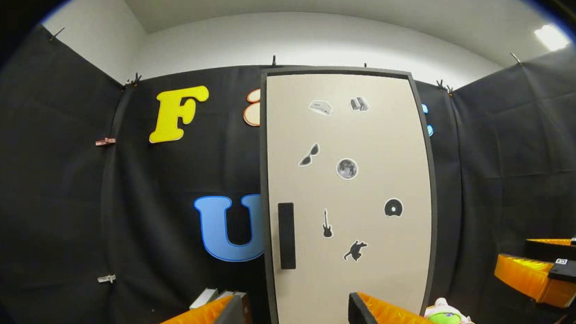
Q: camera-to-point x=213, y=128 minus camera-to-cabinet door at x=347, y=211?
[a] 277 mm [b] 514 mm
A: [b] 514 mm
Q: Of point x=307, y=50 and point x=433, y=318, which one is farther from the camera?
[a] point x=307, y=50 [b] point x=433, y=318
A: [a] point x=307, y=50
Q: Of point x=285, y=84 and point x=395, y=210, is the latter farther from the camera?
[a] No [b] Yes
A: [a] No
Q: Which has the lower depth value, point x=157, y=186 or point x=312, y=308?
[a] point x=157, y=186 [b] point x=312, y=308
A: [b] point x=312, y=308
